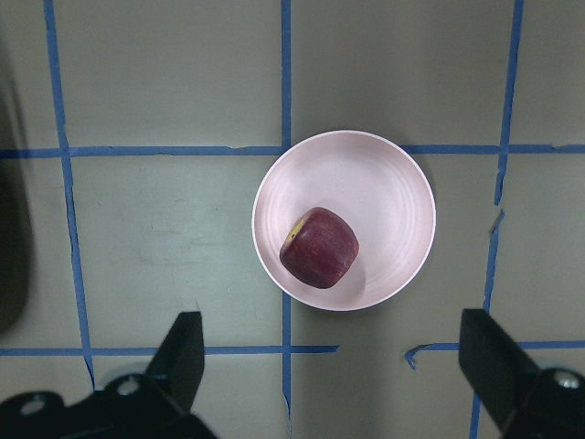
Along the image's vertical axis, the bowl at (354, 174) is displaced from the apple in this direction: up.
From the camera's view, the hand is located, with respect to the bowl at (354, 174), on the left.
